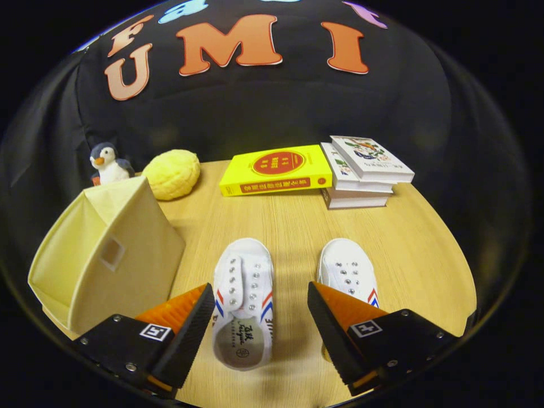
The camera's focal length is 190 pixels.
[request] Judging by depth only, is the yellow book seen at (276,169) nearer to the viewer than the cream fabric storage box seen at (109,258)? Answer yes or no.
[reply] No.
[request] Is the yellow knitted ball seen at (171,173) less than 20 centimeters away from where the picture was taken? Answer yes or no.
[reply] No.
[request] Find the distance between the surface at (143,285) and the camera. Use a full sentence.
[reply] Relative to the camera, the surface at (143,285) sits at a depth of 17.9 centimeters.
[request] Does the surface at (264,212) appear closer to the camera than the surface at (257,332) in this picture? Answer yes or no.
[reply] No.
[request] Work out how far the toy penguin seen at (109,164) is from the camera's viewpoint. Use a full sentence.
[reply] In this image, the depth of the toy penguin seen at (109,164) is roughly 39.9 centimeters.
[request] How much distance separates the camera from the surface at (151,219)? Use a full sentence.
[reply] Looking through the camera, the surface at (151,219) is about 22.1 centimeters away.
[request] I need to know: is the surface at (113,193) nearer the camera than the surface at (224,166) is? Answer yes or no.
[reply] Yes.
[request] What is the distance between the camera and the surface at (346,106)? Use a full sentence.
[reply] Seen from the camera, the surface at (346,106) lies at a depth of 51.3 centimeters.
